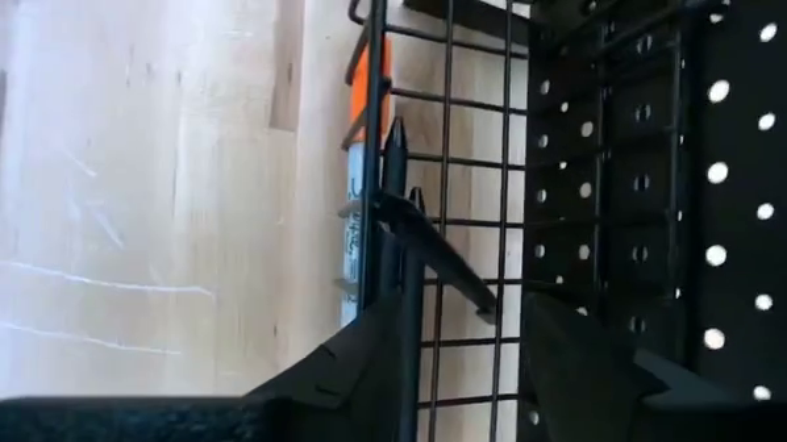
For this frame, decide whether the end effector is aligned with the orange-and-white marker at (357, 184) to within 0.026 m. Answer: no
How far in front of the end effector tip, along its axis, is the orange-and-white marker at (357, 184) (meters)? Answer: approx. 0.064 m
